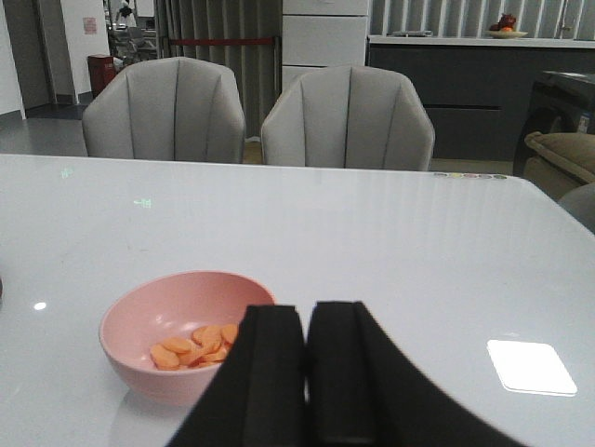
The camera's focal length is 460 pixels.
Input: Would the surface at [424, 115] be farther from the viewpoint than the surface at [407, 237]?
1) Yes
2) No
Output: 1) Yes
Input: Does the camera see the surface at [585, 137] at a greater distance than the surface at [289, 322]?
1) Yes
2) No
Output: 1) Yes
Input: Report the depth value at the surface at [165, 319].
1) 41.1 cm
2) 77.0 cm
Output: 1) 41.1 cm
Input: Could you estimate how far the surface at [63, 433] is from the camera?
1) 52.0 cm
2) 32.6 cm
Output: 2) 32.6 cm
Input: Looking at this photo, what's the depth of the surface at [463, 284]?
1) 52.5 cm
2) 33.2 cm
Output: 1) 52.5 cm
